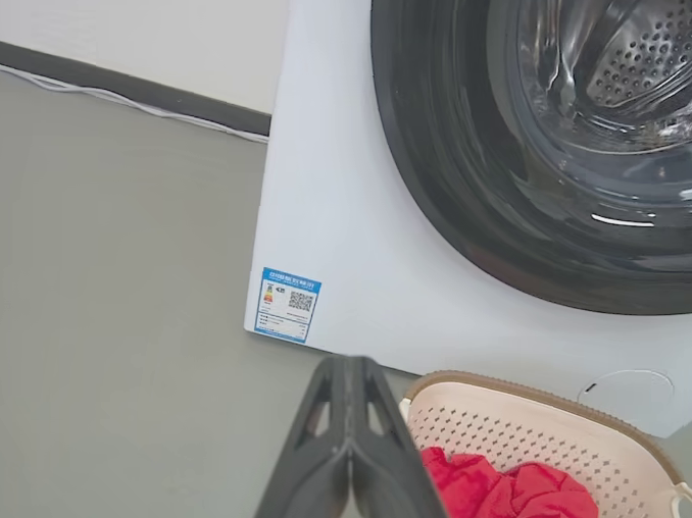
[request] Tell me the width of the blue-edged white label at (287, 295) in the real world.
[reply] Around 0.064 m, I'd say.
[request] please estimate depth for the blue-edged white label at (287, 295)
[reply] I'd estimate 0.560 m.
